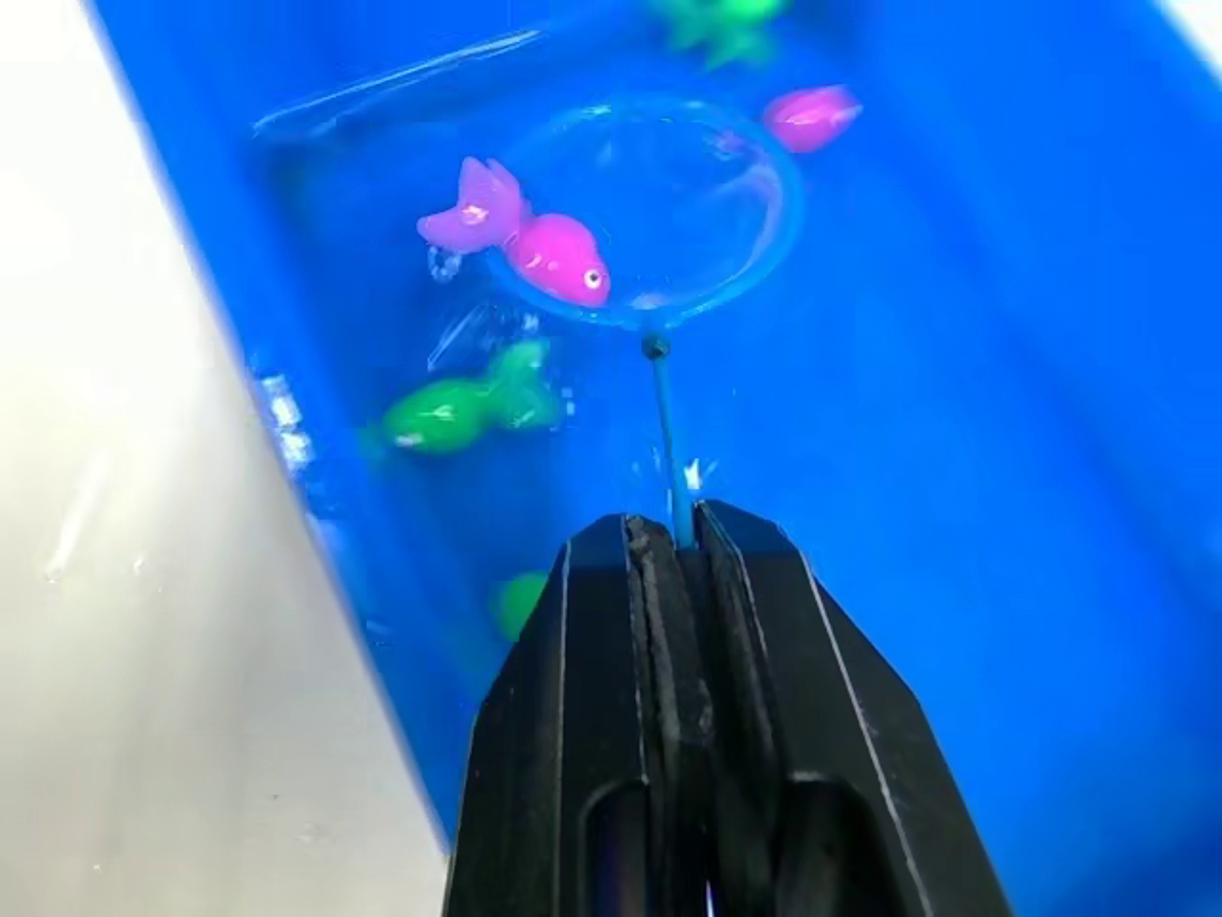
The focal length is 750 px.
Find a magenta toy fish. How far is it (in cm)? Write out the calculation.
Position in the image: (804, 119)
Edges: (797, 92), (829, 139)
Size in the image = √((829 − 797)² + (139 − 92)²) = 57 px
Physical size ≈ 1.5 cm
Depth = focal length × physical size / size in the image = 750 × 1.5 / 57 = 19.7 cm
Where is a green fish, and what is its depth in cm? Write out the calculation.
Position in the image: (447, 415)
Edges: (374, 426), (540, 382)
Size in the image = √((540 − 374)² + (426 − 382)²) = 172 px
Physical size ≈ 4.0 cm
Depth = focal length × physical size / size in the image = 750 × 4.0 / 172 = 17.4 cm
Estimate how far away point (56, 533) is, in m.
0.18
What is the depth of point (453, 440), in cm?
17.4
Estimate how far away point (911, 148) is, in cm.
19.7
